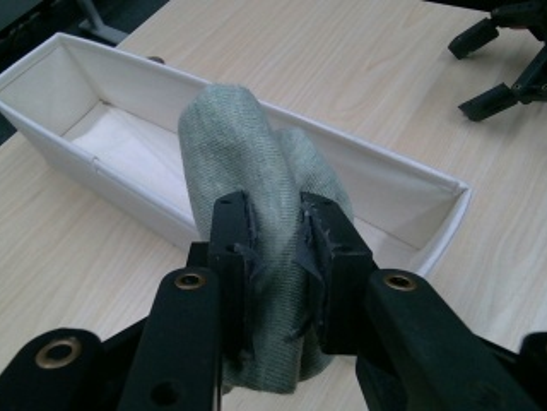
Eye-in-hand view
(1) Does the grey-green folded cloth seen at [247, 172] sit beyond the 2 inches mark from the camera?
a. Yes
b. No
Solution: a.
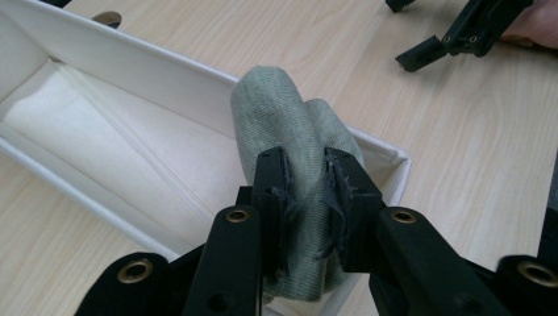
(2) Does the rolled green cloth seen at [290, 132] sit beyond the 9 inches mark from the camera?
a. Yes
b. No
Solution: b.
